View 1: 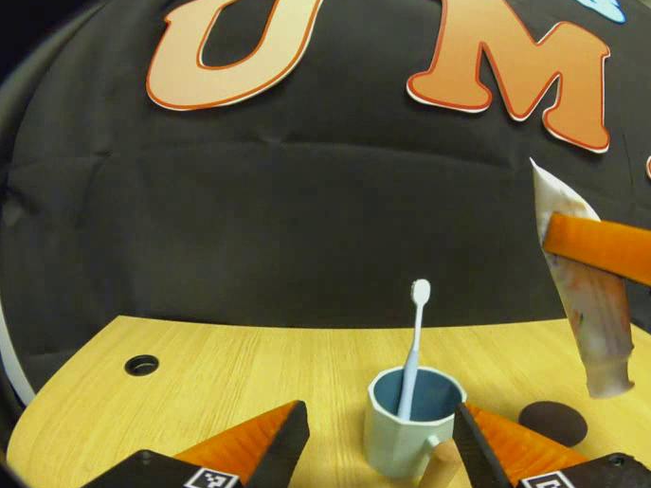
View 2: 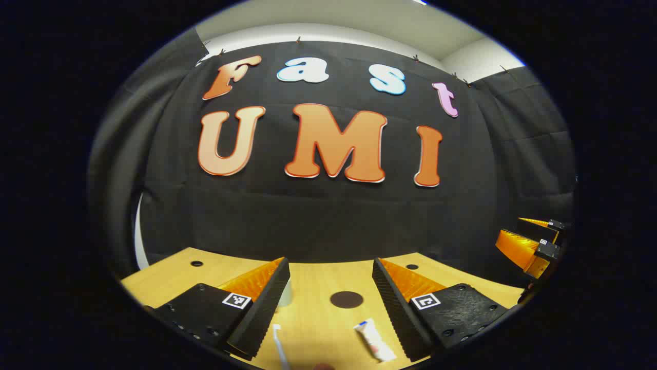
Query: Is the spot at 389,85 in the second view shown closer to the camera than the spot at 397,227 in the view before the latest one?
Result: No.
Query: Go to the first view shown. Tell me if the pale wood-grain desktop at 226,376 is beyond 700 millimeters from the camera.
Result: No.
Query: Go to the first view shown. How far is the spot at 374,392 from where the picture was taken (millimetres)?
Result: 222 millimeters.
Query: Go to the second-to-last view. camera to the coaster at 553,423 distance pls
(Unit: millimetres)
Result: 228 millimeters.
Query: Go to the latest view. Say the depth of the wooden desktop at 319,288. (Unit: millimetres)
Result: 455 millimeters.
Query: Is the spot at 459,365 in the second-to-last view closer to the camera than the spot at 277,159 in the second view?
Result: Yes.
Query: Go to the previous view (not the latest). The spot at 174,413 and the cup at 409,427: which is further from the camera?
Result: The spot at 174,413.
